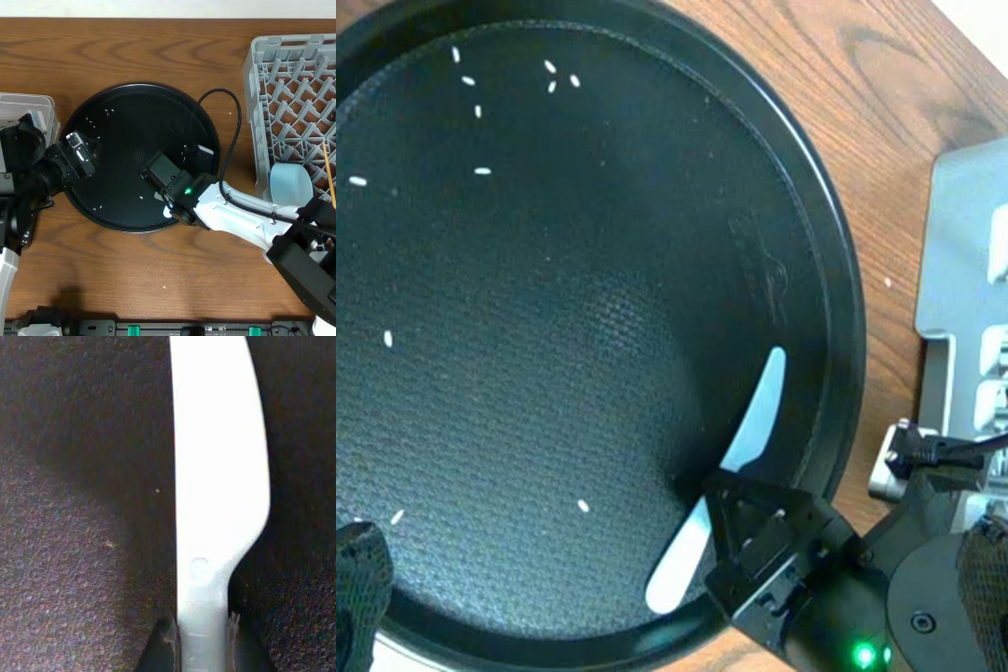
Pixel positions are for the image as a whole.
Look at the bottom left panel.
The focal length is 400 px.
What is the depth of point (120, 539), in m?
0.103
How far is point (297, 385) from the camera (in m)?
0.090
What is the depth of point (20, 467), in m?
0.109
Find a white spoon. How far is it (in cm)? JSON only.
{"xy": [215, 444], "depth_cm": 9.2}
